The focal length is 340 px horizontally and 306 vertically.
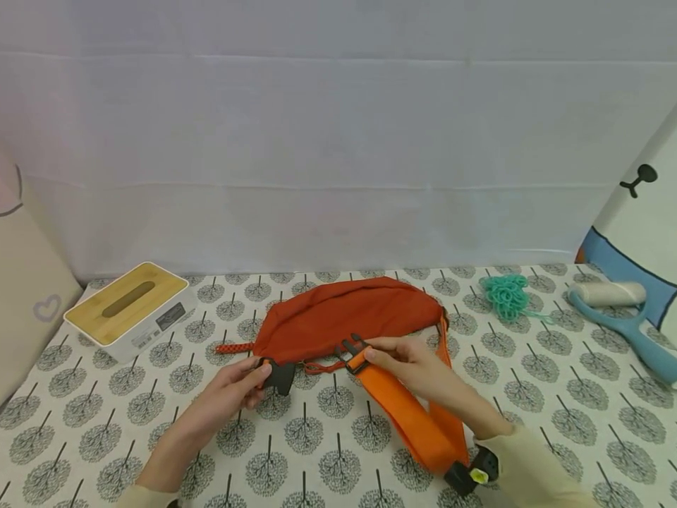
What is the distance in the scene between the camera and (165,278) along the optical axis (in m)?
0.552

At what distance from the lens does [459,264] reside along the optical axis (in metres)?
0.679

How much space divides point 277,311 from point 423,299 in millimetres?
239

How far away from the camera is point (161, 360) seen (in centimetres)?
50.9

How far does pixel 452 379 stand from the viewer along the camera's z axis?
1.182 ft

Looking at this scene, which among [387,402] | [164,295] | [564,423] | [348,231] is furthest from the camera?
[348,231]

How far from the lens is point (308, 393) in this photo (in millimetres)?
479

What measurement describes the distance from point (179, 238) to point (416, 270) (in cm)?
45.1

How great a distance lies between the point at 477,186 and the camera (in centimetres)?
56.8

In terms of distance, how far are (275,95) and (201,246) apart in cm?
31.8

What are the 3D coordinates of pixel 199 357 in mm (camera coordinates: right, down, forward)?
(-218, 179, 517)

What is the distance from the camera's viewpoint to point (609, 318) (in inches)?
22.98

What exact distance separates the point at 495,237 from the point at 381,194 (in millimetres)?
245

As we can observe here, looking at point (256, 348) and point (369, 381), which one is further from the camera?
point (256, 348)

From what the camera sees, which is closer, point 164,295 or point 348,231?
point 164,295

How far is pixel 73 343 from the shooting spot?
52.5 cm

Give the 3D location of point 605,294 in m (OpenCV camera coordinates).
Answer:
(0.437, 0.073, 0.577)

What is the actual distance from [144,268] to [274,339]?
11.00 inches

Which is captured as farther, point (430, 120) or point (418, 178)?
point (418, 178)

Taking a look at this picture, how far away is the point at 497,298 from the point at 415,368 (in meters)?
0.278

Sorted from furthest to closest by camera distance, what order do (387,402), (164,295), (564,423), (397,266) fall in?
(397,266) → (164,295) → (564,423) → (387,402)

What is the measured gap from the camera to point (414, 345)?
0.395 metres

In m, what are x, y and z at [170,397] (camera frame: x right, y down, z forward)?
(-0.239, 0.227, 0.466)
